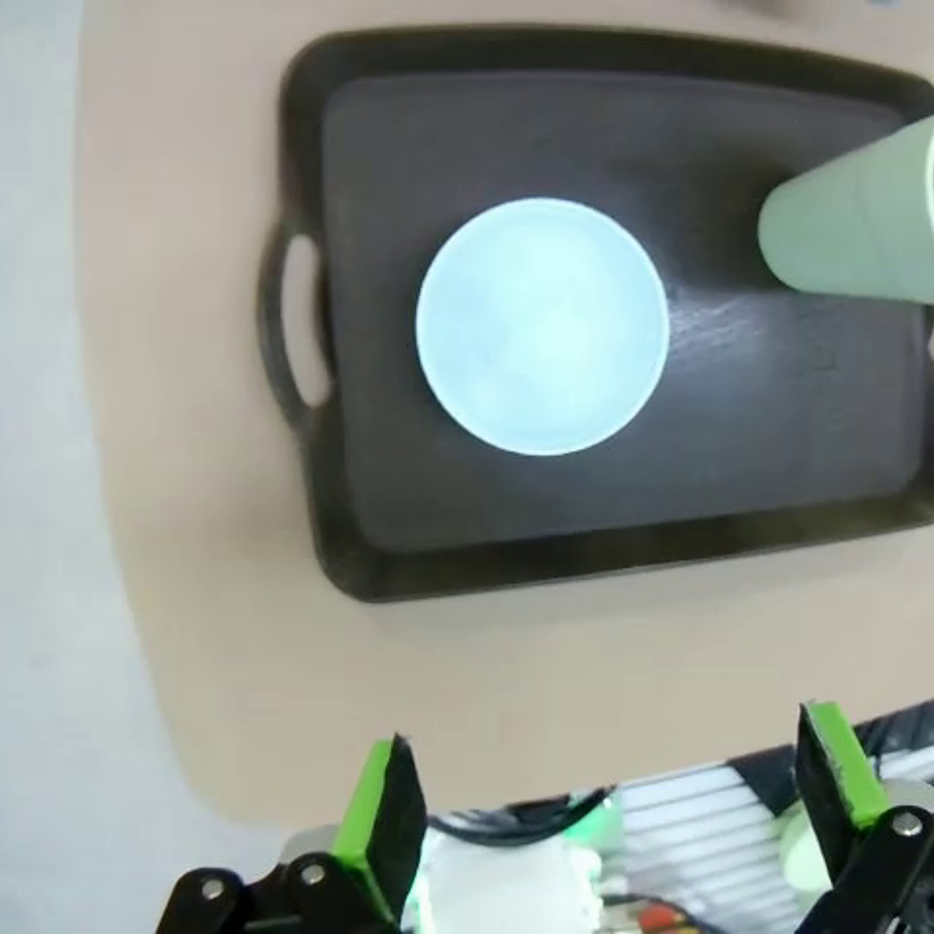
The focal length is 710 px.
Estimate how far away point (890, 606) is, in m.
0.52
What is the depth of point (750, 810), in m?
0.66
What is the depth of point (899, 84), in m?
0.40
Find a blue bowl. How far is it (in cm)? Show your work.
Location: (541, 302)
Edges: (542, 199), (542, 454)
Span in the image = 454 - 199 = 255 px
Physical span ≈ 13.2 cm
Distance from the camera = focal length * physical span / span in the image = 710 * 13.2 / 255 = 36.8 cm
